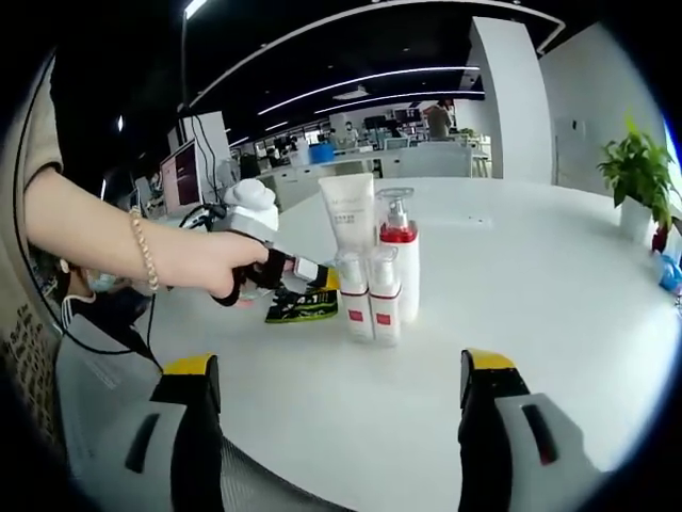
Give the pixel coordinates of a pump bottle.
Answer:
(400,266)

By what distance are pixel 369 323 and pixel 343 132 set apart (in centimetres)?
536.5

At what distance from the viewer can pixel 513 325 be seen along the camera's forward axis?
211 millimetres

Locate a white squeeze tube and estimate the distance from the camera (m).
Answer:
(348, 219), 0.238 m

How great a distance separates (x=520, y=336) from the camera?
0.19 metres

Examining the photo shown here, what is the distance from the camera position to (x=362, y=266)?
0.21 m

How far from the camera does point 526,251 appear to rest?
13.04 inches

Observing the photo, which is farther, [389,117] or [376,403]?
[389,117]

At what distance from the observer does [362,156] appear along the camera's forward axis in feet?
8.65

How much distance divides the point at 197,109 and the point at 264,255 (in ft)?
16.56

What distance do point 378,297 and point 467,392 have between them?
139 millimetres

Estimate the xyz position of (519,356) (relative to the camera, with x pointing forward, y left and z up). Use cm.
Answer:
(17.2, -20.3, -11.5)

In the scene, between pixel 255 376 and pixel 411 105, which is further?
pixel 411 105

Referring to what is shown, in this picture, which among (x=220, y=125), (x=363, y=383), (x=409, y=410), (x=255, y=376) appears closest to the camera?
(x=409, y=410)

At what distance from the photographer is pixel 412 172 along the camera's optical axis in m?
1.16

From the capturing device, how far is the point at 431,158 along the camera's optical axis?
3.581 ft

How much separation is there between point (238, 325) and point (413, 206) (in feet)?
1.89

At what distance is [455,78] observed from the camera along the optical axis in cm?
344.7

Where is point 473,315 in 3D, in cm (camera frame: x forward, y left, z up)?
(25.0, -17.7, -7.9)
